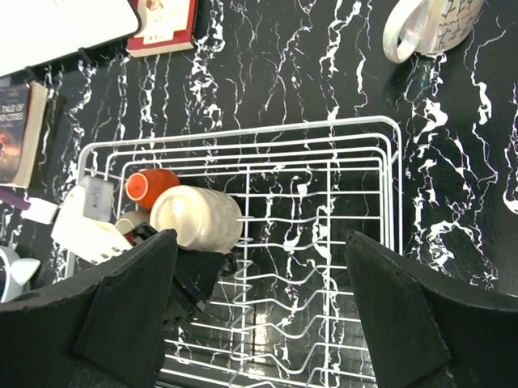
Operator: Suppose the cream mug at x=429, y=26 and a cup placed at the exact middle of the image trade positions. Which way does the cream mug travel, right or left?
Robot: Left.
Operator: If someone accidentally deleted half the image and the orange cup vanished, which half went, right or left?
Robot: Left.
Operator: If the robot visits the cream mug first and then the orange cup, which way does it travel between them, right or left?
Robot: Left.
Operator: If you slide a card upward over the picture from the bottom, which of the orange cup or the cream mug disappears sooner?
Robot: The orange cup.
